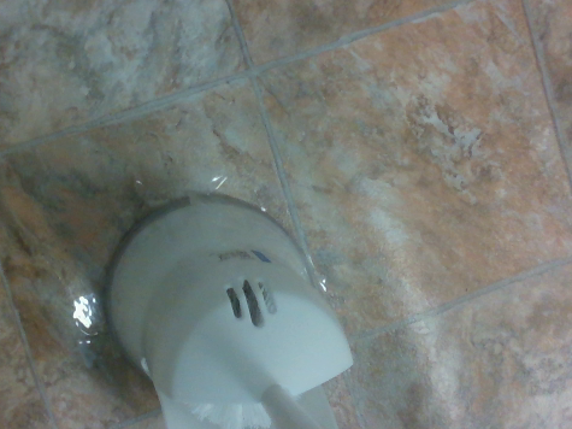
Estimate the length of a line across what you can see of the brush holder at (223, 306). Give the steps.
Real span ≈ 9.1 cm
Edge pixels: (154, 384), (331, 311)
Span in pixels = sqrt((331 - 154)^2 + (384 - 311)^2) = 191 px
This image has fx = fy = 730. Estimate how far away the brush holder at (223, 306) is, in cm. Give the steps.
Depth = focal length * real span / span in pixels = 730 * 9.1 / 191 = 34.8 cm
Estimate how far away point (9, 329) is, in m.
0.486
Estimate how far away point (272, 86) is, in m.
0.494
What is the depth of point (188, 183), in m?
0.494
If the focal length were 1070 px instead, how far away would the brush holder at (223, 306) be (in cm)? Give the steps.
Depth = focal length * real span / span in pixels = 1070 * 9.1 / 191 = 51.0 cm
